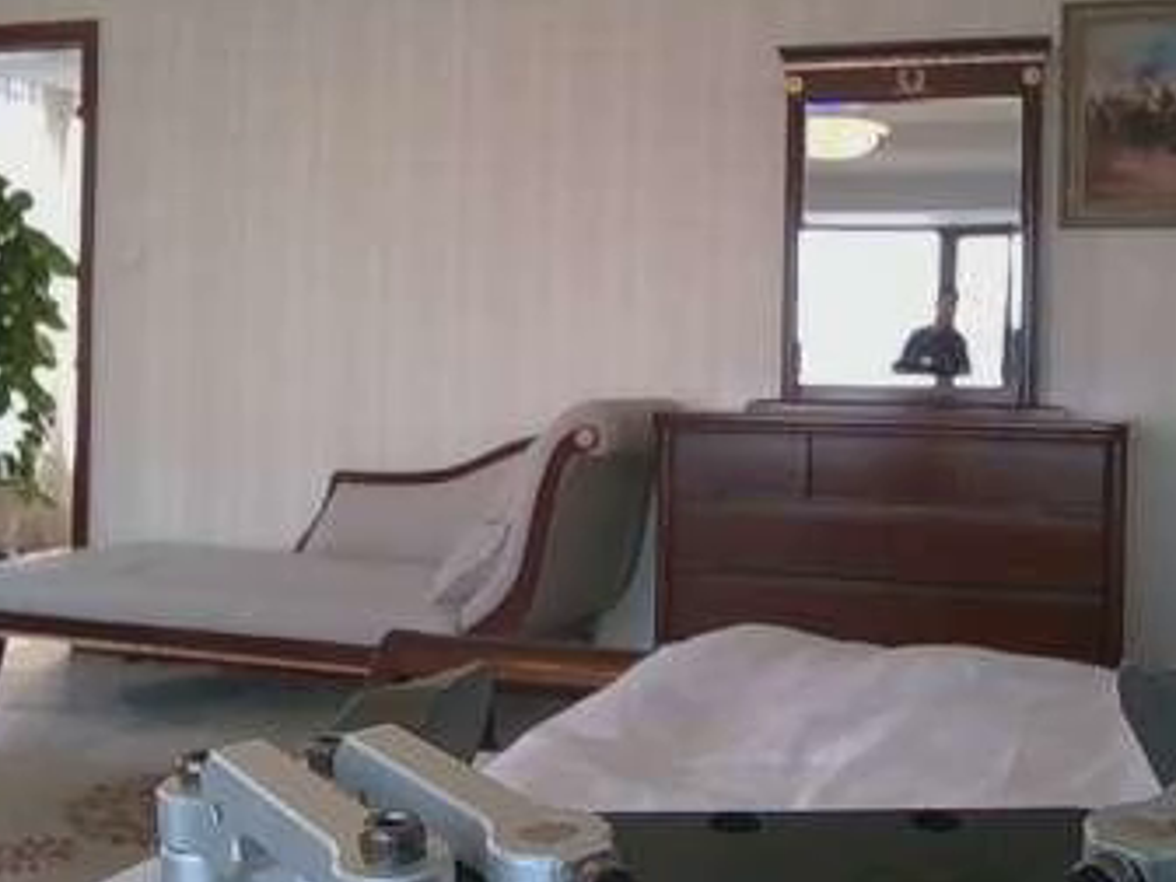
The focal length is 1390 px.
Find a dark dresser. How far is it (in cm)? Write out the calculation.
Position in the image: (918, 523)
Edge pixels: (659, 520), (1124, 539)
Span in pixels = sqrt((1124 - 659)^2 + (539 - 520)^2) = 465 px
Actual span ≈ 111.4 cm
Distance = focal length * actual span / span in pixels = 1390 * 111.4 / 465 = 333.0 cm
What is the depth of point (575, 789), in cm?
117.0
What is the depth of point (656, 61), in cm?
389.3
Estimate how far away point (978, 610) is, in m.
3.217
